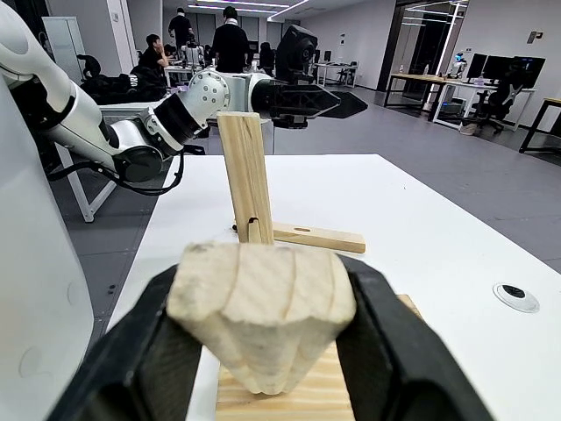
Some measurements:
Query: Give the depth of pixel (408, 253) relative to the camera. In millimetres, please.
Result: 440 millimetres.
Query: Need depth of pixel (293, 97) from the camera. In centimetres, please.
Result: Approximately 33.5 centimetres.
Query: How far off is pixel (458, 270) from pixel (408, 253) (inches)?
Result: Looks like 2.9 inches.
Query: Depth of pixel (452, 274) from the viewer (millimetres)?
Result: Its depth is about 401 millimetres.
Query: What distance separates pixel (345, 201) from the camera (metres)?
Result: It's about 0.586 metres away.
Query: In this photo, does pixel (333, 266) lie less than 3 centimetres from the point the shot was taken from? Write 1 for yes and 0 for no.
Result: 0
